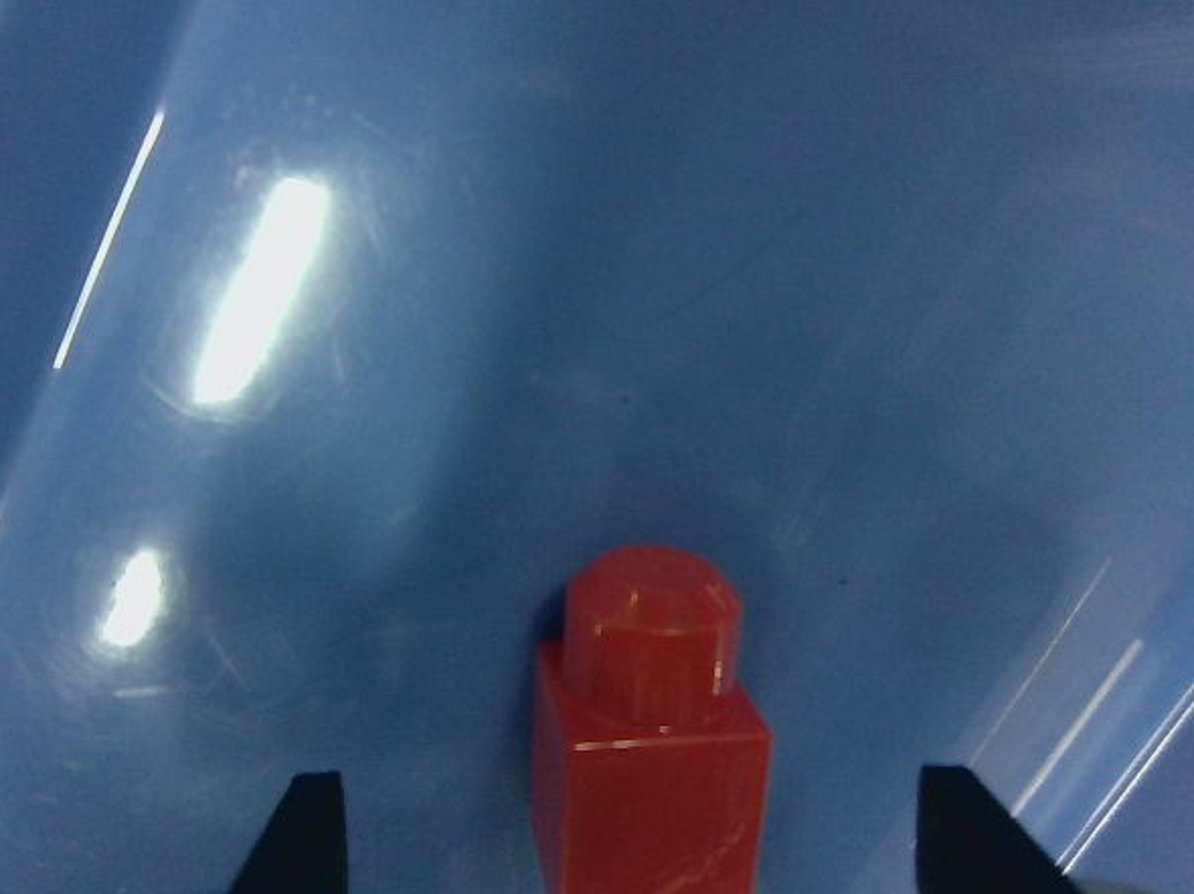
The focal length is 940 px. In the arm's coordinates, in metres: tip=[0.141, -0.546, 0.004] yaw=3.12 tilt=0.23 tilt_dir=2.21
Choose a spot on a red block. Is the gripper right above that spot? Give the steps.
Red block: at (650, 771)
Where the gripper would land: (624, 789)
Offset right in the picture: about 0.001 m
Offset up in the picture: about 0.014 m
Picture right, in the arm's axes = (cos(yaw), sin(yaw)) = (cos(3.12), sin(3.12)) = (-1.000, 0.022)
Picture up, in the arm's axes = (-sin(yaw), cos(yaw)) = (-0.022, -1.000)
Move = offset right * picture right + offset up * picture up = 0.001 * (-1.000, 0.022) + 0.014 * (-0.022, -1.000) = (-0.001, -0.014) m
Goal = tip + move = (0.141, -0.546) + (-0.001, -0.014) = (0.140, -0.560) m
Distance to move = sqrt((-0.001)^2 + (-0.014)^2) = 0.014 m
Lined up (within 0.02 m)? 0.014 < 0.02, so yes
